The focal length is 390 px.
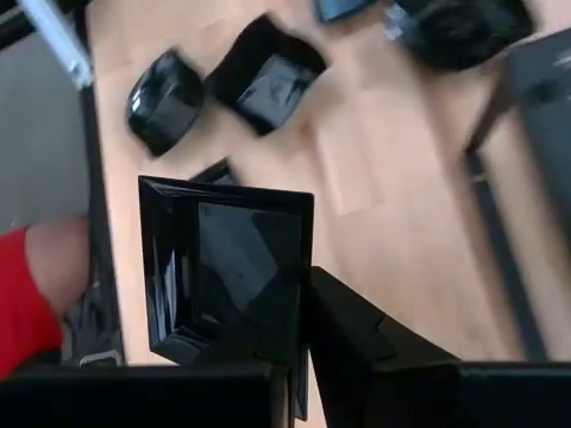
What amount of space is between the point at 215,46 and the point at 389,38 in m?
0.170

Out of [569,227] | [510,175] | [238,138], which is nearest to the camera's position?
[569,227]

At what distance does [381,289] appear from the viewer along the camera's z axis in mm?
296

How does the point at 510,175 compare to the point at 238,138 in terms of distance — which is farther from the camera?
the point at 238,138

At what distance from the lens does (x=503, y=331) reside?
0.267 metres

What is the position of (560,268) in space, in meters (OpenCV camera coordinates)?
(0.183, 0.036, 0.263)

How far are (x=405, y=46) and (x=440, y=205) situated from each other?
0.443 feet

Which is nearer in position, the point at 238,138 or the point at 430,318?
the point at 430,318

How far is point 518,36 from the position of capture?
28.5 centimetres

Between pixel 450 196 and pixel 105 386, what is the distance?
0.294 meters

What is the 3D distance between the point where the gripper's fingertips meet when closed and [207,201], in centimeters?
3.9

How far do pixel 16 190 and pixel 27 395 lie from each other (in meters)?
2.296

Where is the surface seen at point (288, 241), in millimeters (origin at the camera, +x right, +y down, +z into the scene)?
(1, 8, 109)

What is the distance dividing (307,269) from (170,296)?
0.052 meters

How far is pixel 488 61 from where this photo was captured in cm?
29.7

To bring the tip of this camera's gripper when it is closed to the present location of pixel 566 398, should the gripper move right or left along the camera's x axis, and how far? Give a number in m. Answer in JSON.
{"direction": "right", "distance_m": 0.021}

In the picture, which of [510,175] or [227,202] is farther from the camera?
[510,175]

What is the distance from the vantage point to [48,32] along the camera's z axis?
1.398 feet

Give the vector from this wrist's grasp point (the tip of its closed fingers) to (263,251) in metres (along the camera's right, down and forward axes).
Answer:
(-0.012, -0.008, 0.003)

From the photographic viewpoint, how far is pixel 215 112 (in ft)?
1.224

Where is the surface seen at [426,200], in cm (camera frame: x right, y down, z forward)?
(10.6, -1.0, 29.7)

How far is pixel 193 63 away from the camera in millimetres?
371

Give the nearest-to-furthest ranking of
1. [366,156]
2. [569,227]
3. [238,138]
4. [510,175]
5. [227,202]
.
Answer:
[227,202] < [569,227] < [510,175] < [366,156] < [238,138]

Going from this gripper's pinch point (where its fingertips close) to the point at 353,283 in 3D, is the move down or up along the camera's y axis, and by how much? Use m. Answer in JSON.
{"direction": "down", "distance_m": 0.035}

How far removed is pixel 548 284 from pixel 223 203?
249mm

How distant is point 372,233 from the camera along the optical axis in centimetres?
30.5

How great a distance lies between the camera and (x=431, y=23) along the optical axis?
11.60 inches
